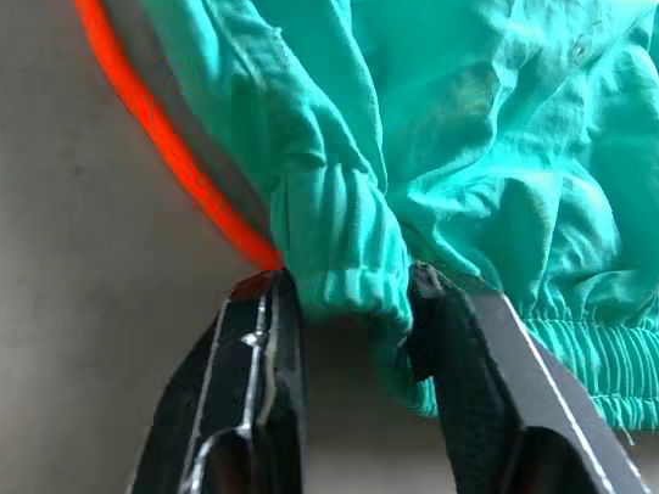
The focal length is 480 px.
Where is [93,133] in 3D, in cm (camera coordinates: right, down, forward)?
(-4.9, -2.3, 9.5)

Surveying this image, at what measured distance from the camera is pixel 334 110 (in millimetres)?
85

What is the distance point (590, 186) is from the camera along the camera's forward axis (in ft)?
0.426

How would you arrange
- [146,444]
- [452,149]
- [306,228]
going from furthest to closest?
[452,149] > [306,228] > [146,444]

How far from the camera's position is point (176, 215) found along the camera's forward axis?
0.315ft

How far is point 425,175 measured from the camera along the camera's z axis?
4.13 inches

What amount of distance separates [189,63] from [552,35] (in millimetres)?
90

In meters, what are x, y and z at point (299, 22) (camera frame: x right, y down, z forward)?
(-0.006, -0.044, 0.091)

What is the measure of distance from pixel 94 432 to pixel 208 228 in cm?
4.2

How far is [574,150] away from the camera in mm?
132

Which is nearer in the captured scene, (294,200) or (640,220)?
(294,200)

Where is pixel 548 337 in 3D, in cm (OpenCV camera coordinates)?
(5.2, 2.2, 11.6)

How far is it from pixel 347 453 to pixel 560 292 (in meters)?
0.069

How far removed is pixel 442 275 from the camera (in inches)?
3.28

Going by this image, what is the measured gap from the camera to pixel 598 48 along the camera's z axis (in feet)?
0.431

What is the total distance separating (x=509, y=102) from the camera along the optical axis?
12.0 cm

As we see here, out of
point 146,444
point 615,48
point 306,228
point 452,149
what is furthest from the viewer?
point 615,48

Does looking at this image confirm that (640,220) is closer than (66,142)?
No

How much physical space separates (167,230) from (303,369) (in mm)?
42

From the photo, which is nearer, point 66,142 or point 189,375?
point 189,375

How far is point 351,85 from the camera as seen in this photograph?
93 millimetres

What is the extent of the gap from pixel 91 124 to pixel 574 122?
12.2 centimetres
